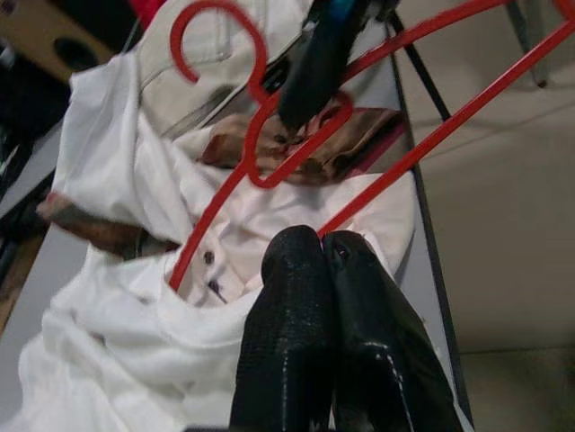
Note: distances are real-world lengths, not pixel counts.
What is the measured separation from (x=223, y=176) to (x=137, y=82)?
15.8 cm

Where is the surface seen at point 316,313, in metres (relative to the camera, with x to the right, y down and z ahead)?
(0.004, 0.016, 0.063)

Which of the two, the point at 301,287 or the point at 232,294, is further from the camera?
the point at 232,294

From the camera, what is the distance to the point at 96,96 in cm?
33.9

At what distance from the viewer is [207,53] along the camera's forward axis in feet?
1.095

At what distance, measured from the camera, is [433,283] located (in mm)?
196

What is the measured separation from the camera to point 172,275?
267 millimetres

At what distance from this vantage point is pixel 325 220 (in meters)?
0.234

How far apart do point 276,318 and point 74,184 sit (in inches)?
12.51

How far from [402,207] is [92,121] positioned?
282 millimetres

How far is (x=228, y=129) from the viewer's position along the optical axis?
0.286 m

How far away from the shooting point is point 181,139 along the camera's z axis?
317mm

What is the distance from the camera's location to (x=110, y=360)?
31.2cm

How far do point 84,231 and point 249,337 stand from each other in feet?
1.046

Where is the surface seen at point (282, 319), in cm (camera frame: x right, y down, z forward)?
(-0.1, 1.7, 6.2)

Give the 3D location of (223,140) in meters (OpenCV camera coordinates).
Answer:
(-0.052, -0.059, 0.286)

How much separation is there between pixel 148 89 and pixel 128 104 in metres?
0.024

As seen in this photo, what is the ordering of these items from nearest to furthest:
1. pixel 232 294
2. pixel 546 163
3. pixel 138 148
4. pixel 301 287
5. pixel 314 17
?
pixel 301 287
pixel 314 17
pixel 232 294
pixel 138 148
pixel 546 163

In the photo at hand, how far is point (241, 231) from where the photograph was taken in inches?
10.45

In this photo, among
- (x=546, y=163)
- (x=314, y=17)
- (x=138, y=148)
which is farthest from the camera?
(x=546, y=163)

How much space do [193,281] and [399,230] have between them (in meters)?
0.148

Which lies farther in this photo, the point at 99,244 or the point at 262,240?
the point at 99,244

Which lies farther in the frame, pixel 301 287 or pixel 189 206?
pixel 189 206
